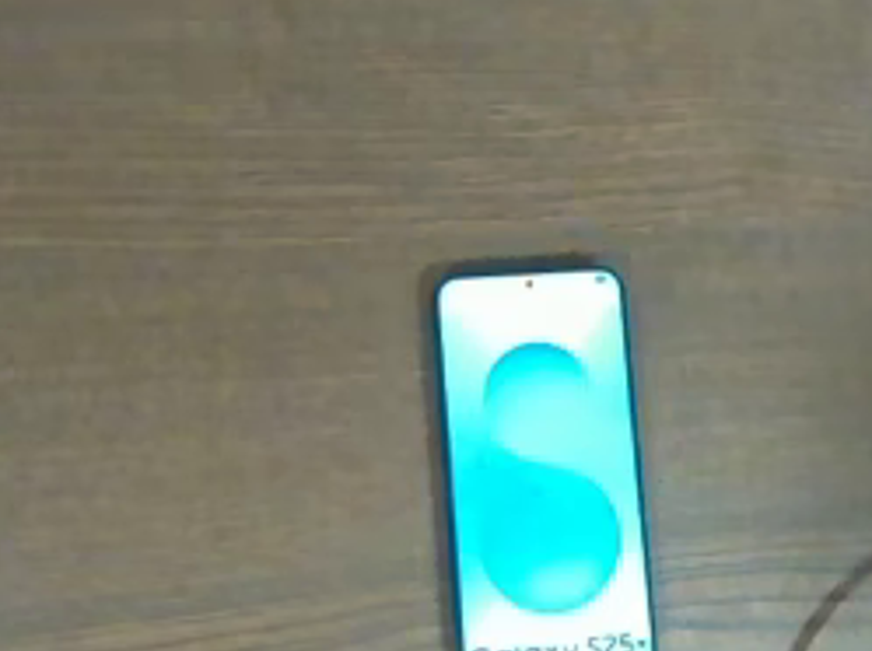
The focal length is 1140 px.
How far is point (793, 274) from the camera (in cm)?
47.3
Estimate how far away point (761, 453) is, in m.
0.46
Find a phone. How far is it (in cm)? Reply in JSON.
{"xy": [527, 323], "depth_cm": 44.3}
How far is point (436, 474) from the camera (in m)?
0.44
